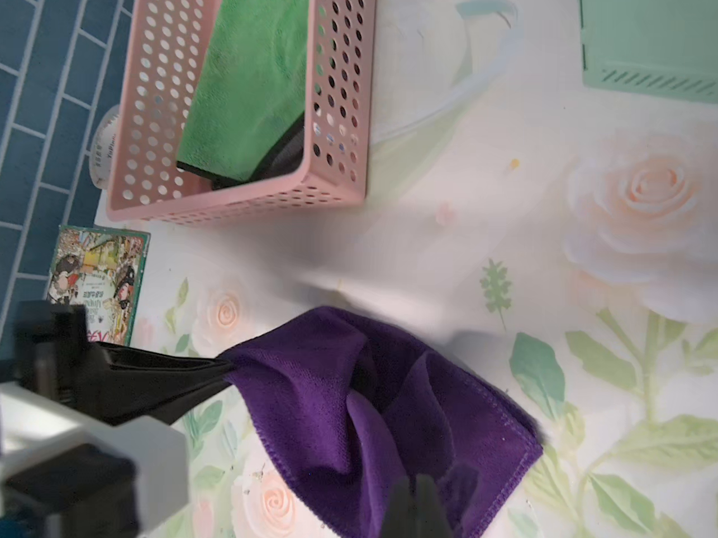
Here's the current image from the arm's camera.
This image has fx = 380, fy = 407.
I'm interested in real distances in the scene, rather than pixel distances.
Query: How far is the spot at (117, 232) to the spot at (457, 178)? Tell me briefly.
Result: roughly 0.476 m
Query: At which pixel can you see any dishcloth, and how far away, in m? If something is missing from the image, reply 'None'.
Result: (327, 412), 0.212 m
